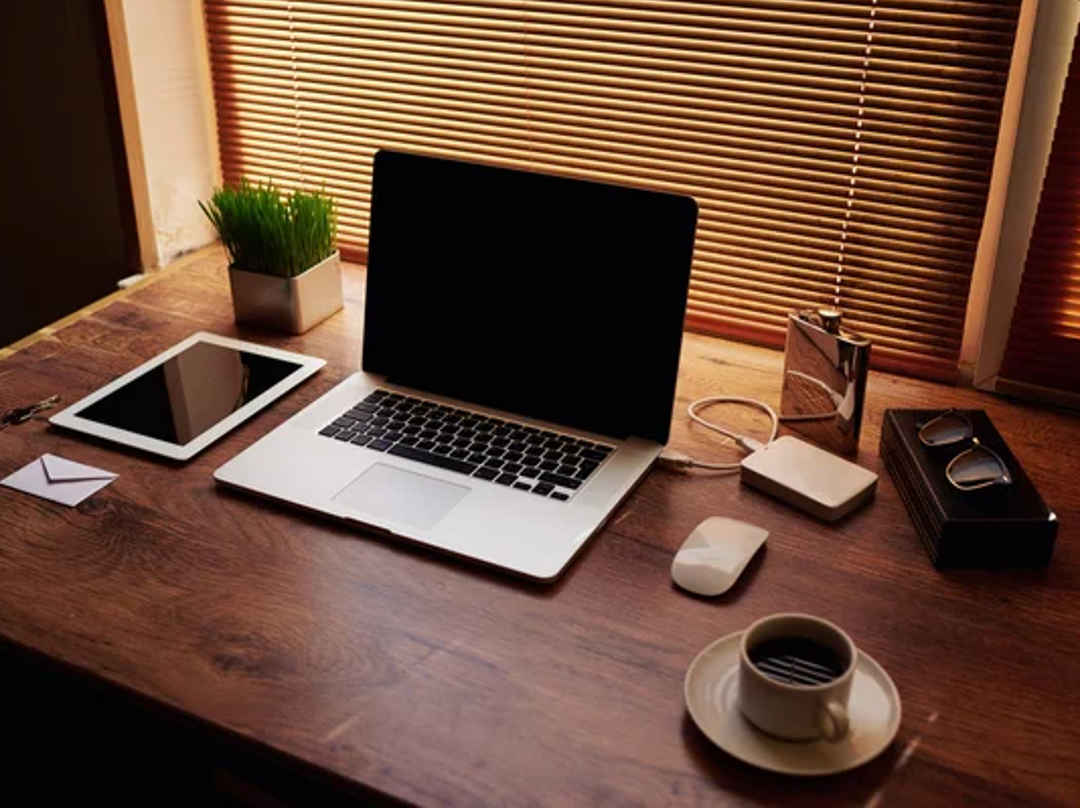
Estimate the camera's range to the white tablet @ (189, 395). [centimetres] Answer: 170.2
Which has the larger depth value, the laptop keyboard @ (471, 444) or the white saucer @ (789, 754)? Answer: laptop keyboard
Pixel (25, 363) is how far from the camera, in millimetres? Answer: 1767
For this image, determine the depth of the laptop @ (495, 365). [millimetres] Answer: 1650
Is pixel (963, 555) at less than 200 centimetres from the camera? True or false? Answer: true
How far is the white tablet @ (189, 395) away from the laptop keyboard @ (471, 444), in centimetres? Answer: 29.6
